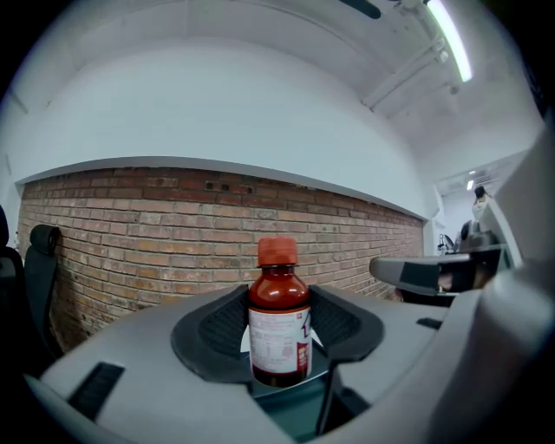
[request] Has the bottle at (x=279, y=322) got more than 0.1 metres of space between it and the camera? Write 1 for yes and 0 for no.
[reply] 0
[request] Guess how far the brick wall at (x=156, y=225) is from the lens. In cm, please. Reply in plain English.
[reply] The brick wall at (x=156, y=225) is at a depth of 46.3 centimetres.
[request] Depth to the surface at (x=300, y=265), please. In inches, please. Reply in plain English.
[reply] The surface at (x=300, y=265) is at a depth of 26.8 inches.
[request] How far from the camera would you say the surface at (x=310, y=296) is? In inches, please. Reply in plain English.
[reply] The range from the camera to the surface at (x=310, y=296) is 3.4 inches.
